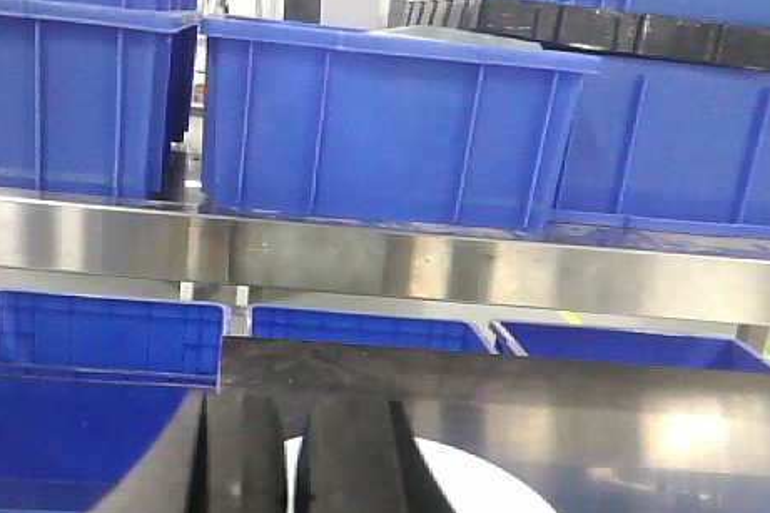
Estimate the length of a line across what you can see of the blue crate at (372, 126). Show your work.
True size ≈ 31.9 cm
Edges: (206, 109), (565, 146)
Size in the image = sqrt((565 - 206)^2 + (146 - 109)^2) = 361 px
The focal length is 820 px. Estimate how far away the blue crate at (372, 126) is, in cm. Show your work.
Depth = focal length * true size / size in the image = 820 * 31.9 / 361 = 72.5 cm
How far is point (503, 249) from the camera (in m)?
0.682
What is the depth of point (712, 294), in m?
0.701
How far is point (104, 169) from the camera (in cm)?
71.2
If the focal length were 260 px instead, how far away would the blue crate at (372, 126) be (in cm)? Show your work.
Depth = focal length * true size / size in the image = 260 * 31.9 / 361 = 23.0 cm
